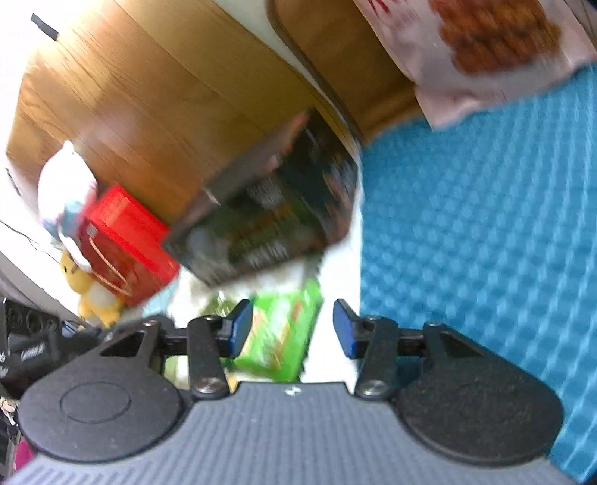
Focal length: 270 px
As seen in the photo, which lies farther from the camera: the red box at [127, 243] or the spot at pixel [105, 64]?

The red box at [127, 243].

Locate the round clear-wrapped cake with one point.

Not visible.

